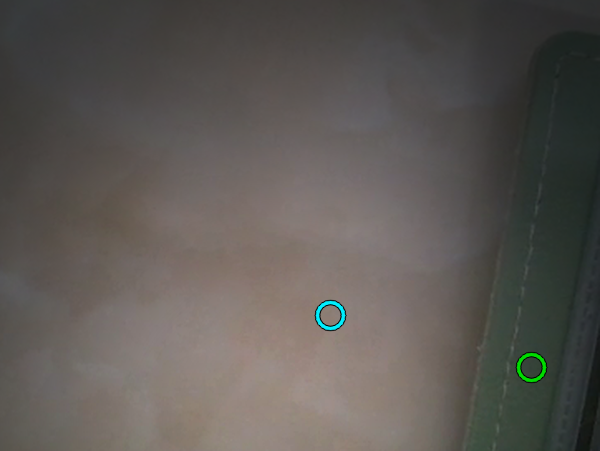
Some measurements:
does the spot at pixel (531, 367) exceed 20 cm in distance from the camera no
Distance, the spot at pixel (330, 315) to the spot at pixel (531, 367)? 3.1 cm
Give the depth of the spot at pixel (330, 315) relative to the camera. 10.5 cm
